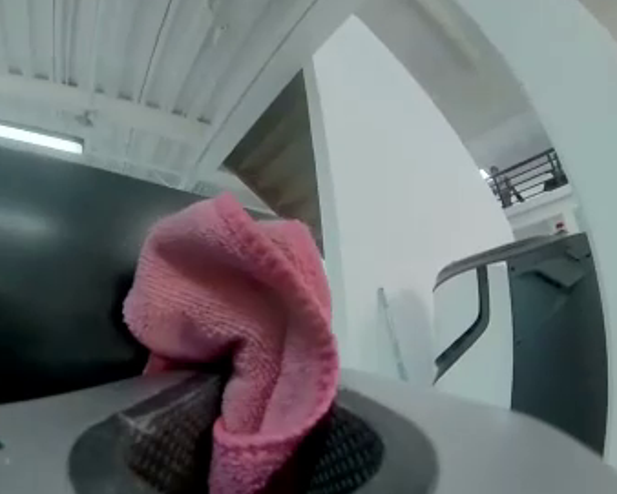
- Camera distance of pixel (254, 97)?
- 5.7 feet
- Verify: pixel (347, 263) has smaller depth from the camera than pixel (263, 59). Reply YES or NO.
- YES
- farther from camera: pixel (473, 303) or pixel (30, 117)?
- pixel (30, 117)
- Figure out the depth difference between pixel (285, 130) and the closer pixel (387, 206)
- 2.3 feet
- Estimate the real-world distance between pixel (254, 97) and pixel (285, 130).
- 1.5 feet
